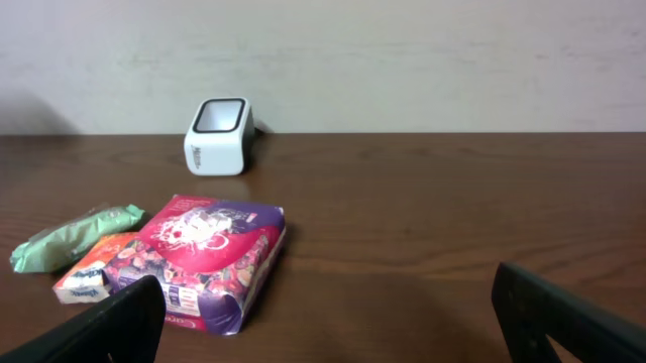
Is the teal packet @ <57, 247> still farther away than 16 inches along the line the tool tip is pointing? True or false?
false
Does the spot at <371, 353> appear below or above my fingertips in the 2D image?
below
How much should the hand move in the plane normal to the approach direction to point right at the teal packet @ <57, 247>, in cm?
left 26.6 centimetres, then down 12.6 centimetres
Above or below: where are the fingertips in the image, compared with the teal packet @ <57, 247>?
below
